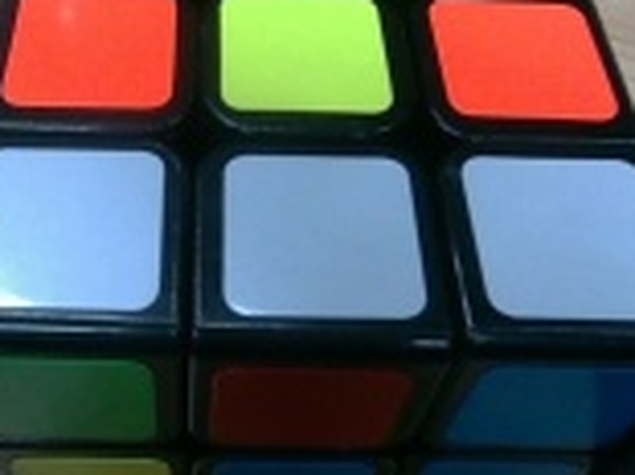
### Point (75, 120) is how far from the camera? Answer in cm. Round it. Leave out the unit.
7

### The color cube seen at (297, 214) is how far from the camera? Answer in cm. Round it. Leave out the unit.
7

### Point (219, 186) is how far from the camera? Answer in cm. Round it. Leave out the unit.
7

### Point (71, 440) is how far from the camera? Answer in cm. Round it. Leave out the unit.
8

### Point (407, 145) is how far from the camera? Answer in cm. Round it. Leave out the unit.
8

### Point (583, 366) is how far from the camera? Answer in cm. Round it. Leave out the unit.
7

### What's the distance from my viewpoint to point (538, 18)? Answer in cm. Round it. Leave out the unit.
9

